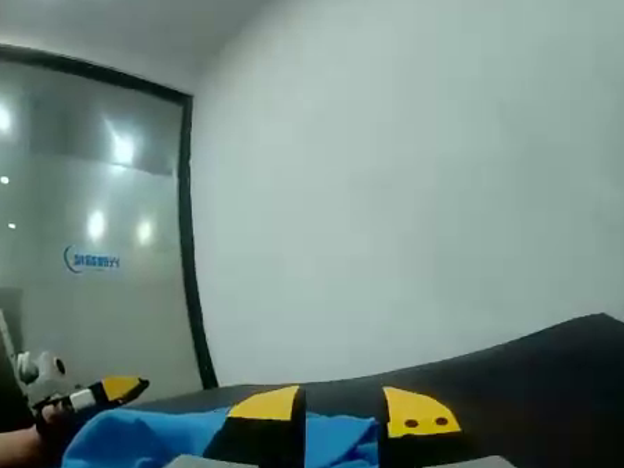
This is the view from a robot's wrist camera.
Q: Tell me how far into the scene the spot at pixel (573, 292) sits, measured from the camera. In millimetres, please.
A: 376 millimetres
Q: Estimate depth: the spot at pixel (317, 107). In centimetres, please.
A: 85.0 centimetres
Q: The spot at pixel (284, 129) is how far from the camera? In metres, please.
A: 0.938 metres
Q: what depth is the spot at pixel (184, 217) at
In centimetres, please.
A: 130.2 centimetres
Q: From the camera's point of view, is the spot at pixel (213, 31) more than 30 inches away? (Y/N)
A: Y
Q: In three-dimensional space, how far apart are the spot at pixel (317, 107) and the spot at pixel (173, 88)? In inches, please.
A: 47.2 inches
